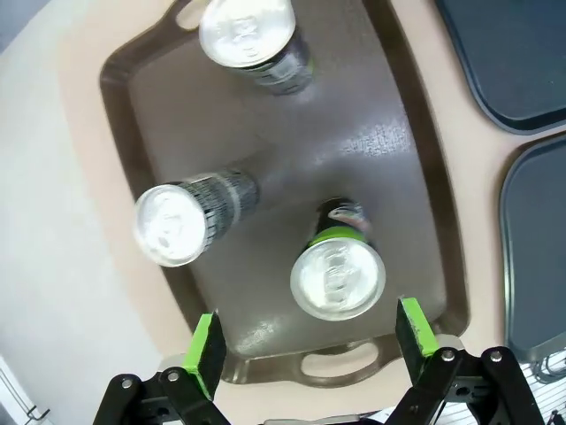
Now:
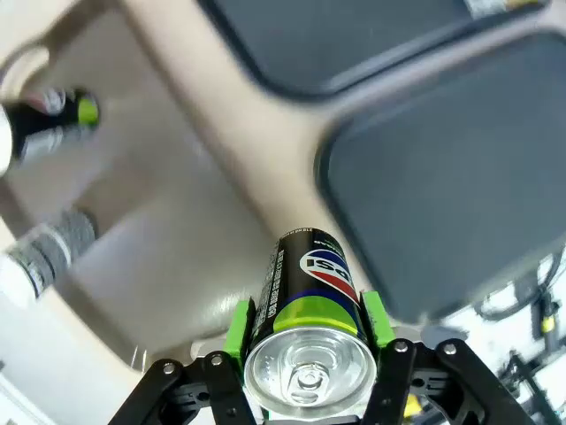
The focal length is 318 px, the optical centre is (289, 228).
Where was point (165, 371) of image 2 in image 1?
on the gripper
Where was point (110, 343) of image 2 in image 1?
hidden
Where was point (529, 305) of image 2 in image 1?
out of view
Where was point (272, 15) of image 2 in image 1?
[489, 49]
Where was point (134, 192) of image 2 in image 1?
[318, 170]
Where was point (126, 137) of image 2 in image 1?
[330, 110]
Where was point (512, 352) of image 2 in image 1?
[554, 412]
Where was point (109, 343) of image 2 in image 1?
hidden
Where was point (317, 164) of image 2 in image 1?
[498, 188]
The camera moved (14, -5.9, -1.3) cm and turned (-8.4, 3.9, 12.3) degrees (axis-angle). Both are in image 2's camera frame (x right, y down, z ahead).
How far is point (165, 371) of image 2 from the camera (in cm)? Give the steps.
Match in image 1: it moves with the camera, so can't triangulate
Depth by eye ≈ 9.4 cm
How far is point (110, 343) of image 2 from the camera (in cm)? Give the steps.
Match in image 1: hidden, so can't triangulate
Depth by eye ≈ 35.8 cm
